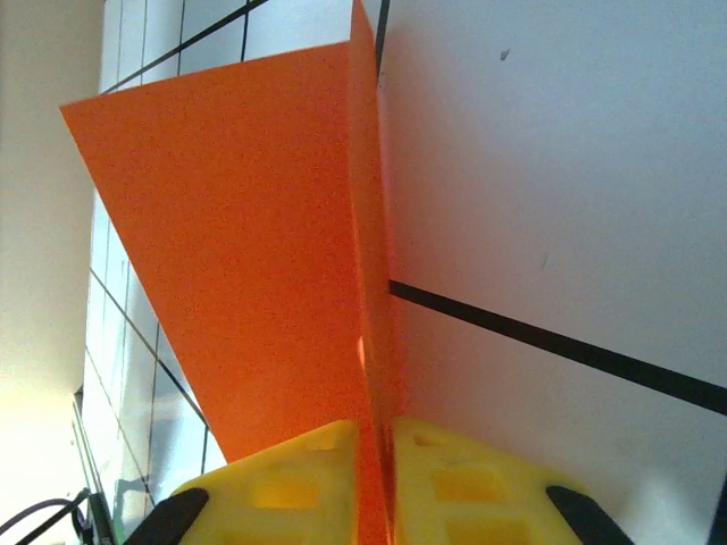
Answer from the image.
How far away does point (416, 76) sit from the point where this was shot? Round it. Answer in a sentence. From where the picture was taken, point (416, 76) is about 12 cm away.
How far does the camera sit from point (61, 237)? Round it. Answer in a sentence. From the look of it, point (61, 237) is 57 cm from the camera.
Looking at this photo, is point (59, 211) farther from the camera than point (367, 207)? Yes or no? yes
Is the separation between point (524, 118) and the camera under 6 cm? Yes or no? no
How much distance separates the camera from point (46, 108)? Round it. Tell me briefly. The camera is separated from point (46, 108) by 54 cm.
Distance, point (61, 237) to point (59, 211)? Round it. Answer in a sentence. Measured point to point, point (61, 237) and point (59, 211) are 3 cm apart.
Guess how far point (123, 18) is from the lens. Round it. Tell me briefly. The distance from the camera to point (123, 18) is 41 cm.
